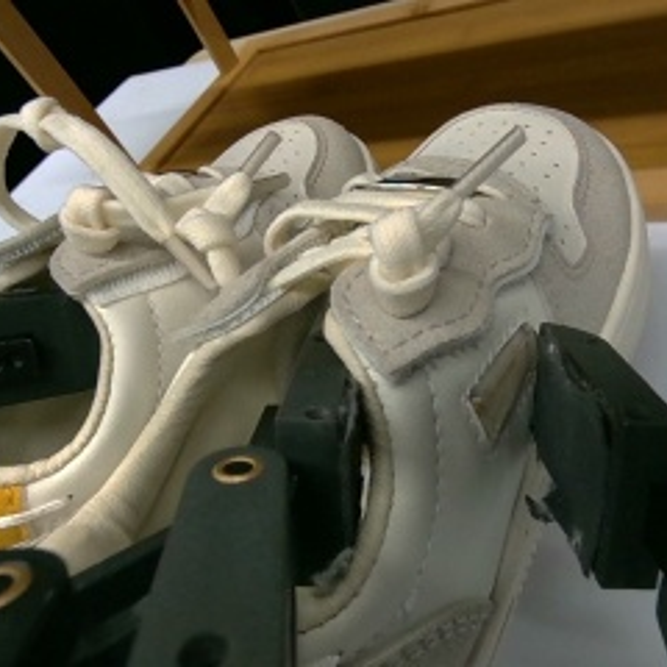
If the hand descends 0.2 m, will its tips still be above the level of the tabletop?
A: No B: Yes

A

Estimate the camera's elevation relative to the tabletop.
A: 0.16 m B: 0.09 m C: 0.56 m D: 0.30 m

A

